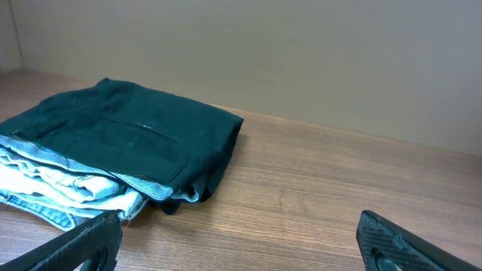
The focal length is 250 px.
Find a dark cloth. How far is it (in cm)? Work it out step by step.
Pixel: (136, 131)
Endpoints: (42, 101), (229, 160)
Size in the image = √((229 - 42)² + (160 - 101)²) = 196 px
Actual size ≈ 28.0 cm
Distance = focal length · actual size / size in the image = 250 · 28.0 / 196 = 35.7 cm
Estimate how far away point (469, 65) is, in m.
0.541
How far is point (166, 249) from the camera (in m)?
0.265
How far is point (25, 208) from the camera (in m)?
0.263
